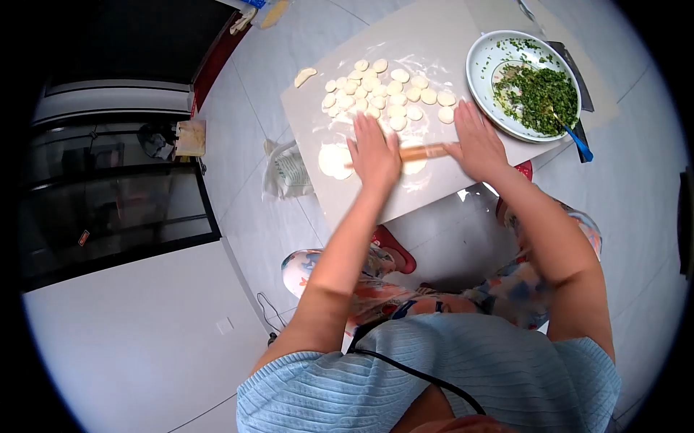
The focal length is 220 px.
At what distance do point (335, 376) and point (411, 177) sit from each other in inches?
15.06

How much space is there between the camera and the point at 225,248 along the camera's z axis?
4.657ft

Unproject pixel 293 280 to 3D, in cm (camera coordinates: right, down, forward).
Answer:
(-14.7, 13.3, 49.8)

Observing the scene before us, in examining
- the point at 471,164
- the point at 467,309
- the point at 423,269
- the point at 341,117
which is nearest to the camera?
the point at 471,164

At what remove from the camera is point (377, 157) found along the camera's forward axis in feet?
1.338

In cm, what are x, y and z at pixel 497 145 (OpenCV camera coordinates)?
(25.0, -13.6, 31.9)

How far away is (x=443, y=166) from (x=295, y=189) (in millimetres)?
538

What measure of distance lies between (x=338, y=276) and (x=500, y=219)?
589mm

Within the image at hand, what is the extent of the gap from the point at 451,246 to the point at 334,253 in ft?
1.745

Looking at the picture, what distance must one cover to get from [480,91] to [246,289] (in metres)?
1.575

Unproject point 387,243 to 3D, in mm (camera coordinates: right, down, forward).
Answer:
(116, 72, 809)

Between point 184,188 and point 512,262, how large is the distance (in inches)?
90.48

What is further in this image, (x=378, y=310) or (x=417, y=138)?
(x=378, y=310)

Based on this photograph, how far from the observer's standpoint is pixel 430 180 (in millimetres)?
425

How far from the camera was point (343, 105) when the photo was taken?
1.590ft

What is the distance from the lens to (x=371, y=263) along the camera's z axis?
66.4 cm

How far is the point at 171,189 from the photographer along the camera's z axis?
5.628 feet

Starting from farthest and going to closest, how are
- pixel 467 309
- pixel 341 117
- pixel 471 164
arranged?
1. pixel 341 117
2. pixel 467 309
3. pixel 471 164

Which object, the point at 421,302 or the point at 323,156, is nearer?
the point at 421,302

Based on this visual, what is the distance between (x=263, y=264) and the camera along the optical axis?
48.99 inches

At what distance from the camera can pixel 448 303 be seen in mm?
406

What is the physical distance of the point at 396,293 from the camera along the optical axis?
0.532 meters

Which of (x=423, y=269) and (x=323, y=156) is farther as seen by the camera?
(x=423, y=269)
